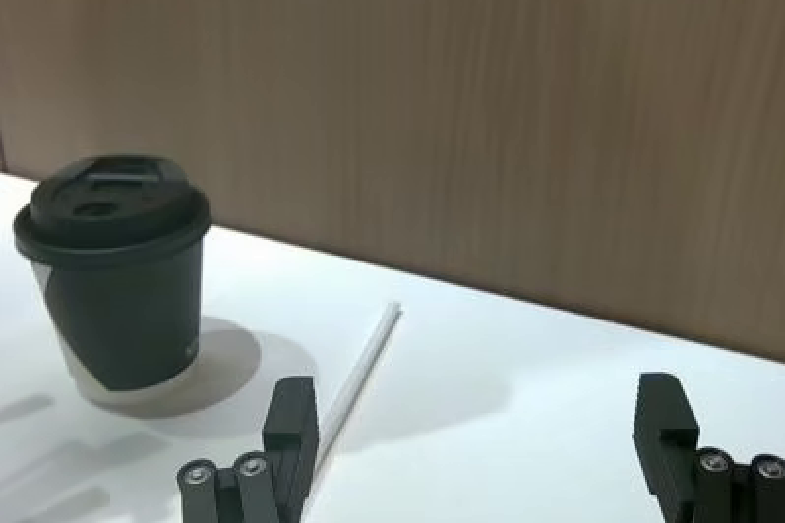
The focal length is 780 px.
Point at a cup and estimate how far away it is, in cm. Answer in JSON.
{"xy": [115, 272], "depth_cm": 34.5}
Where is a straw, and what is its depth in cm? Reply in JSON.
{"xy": [357, 378], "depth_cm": 41.7}
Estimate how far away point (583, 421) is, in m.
0.400
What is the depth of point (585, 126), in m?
0.450
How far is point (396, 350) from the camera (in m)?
0.449
